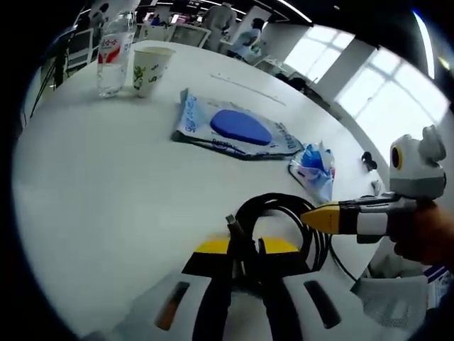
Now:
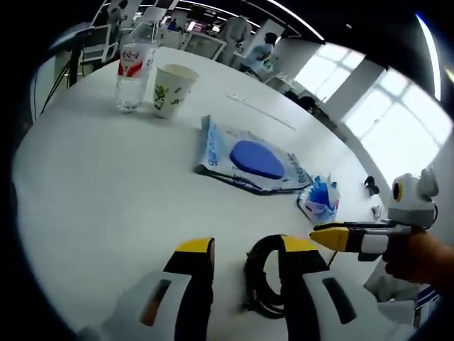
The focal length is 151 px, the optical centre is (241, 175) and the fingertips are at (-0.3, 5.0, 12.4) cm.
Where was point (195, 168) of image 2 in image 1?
[172, 135]
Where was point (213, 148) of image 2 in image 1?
[192, 117]
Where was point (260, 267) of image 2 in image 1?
[245, 234]
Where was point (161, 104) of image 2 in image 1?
[139, 84]
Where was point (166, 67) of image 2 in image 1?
[143, 49]
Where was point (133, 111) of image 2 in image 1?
[115, 96]
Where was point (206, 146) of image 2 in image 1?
[183, 114]
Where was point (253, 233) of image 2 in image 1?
[237, 197]
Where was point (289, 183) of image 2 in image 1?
[276, 148]
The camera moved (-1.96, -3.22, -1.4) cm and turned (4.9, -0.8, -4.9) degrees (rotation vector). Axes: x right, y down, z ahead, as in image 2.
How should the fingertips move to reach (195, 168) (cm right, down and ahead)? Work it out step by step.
Match in image 1: (172, 135)
Lens distortion: too large to triangulate
Estimated depth: about 19.2 cm
Right of the camera: about -6.1 cm
Down from the camera: about -1.0 cm
Offset = (right, down, depth) - fingertips = (-6.1, -1.0, 19.2) - (-0.3, 5.0, 12.4) = (-5.8, -6.0, 6.8) cm
Between the fingers? no
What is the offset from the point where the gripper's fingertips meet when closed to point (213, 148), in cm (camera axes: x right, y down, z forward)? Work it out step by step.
Match in image 1: (192, 117)
Lens distortion: too large to triangulate
Estimated depth: about 22.2 cm
Right of the camera: about -4.2 cm
Down from the camera: about -4.1 cm
Offset = (right, down, depth) - fingertips = (-4.2, -4.1, 22.2) - (-0.3, 5.0, 12.4) = (-3.9, -9.1, 9.8) cm
Between the fingers? no
